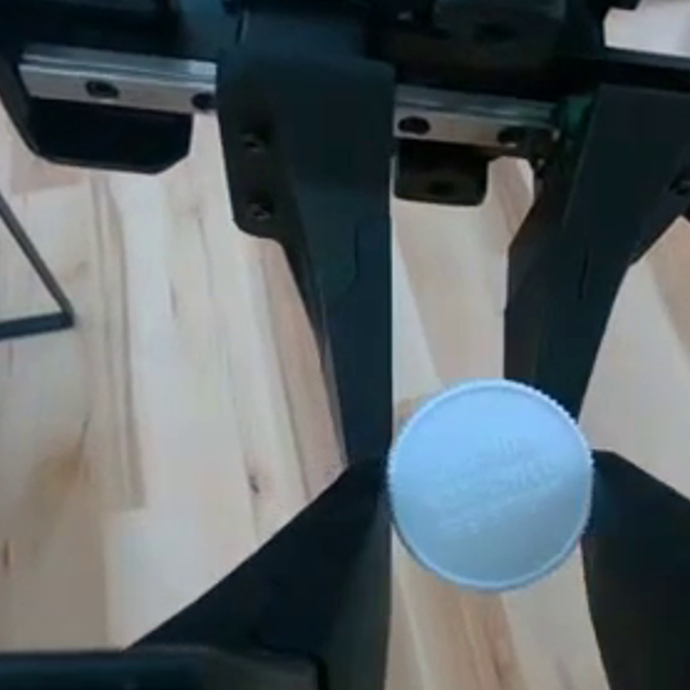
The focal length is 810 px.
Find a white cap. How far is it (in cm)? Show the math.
Pixel: (487, 460)
Edge pixels: (490, 380), (490, 589)
Size in the image = 589 - 380 = 209 px
Real size ≈ 2.5 cm
Depth = focal length · real size / size in the image = 810 · 2.5 / 209 = 9.7 cm
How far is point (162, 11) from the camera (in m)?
0.142
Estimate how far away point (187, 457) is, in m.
0.399
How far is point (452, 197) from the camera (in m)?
0.192
